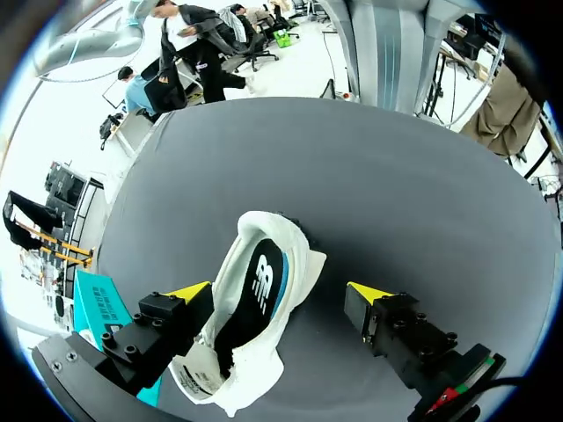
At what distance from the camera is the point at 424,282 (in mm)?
175

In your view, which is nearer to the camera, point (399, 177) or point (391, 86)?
point (399, 177)

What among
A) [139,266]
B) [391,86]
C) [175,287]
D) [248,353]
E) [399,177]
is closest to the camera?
[248,353]

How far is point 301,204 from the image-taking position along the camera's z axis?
268 millimetres

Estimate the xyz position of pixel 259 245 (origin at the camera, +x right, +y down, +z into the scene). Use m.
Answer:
(-0.021, 0.031, 0.189)

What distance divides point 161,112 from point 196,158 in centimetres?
174.9

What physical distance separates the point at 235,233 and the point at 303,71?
2222mm

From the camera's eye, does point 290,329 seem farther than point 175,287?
No

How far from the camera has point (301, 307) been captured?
0.218 m

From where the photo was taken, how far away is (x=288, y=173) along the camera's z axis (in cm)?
29.3

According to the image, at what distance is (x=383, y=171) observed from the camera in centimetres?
24.4

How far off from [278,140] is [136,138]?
2604 millimetres

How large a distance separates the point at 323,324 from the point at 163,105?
2.149m

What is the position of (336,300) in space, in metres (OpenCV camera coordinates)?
(0.071, 0.106, 0.208)

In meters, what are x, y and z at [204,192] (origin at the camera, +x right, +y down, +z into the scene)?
(-0.147, -0.044, 0.341)

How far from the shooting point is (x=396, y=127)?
0.260 metres

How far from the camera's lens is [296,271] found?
16.4 cm

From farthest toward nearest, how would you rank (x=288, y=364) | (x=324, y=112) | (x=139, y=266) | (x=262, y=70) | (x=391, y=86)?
(x=262, y=70) → (x=391, y=86) → (x=139, y=266) → (x=324, y=112) → (x=288, y=364)

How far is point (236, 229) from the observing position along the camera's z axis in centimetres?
28.9

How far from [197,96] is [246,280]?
3115 millimetres

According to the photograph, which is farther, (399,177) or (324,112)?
(324,112)

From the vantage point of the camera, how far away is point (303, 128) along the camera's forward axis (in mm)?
320

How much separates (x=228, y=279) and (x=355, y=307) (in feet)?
0.444
